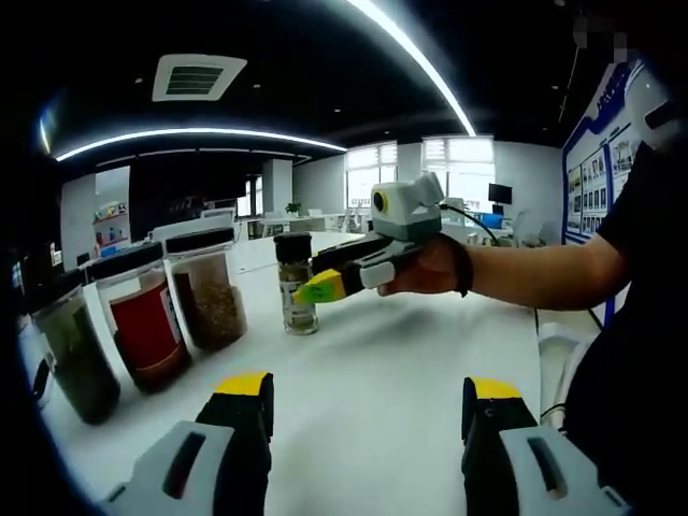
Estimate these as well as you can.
Query: Estimate how far from the lens pixel (x=453, y=442) is. I need it in feet.
Result: 0.3 feet, roughly.
Query: Which is closer to the camera if you compare pixel (x=466, y=122) and pixel (x=484, y=219)?
Result: That would be pixel (x=484, y=219).
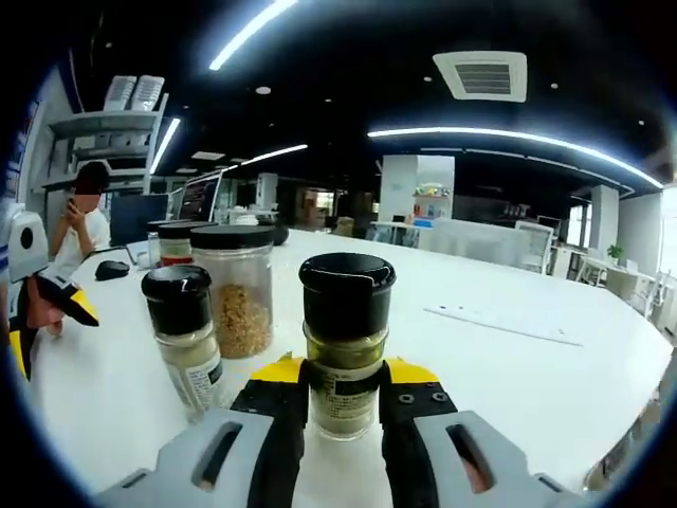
Query: Estimate how far from the lens pixel (x=435, y=400) is. I need it in feet.
Result: 0.2 feet, roughly.
Query: Which is closer to the camera if you compare pixel (x=479, y=225) and pixel (x=407, y=119)?
Result: That would be pixel (x=479, y=225).
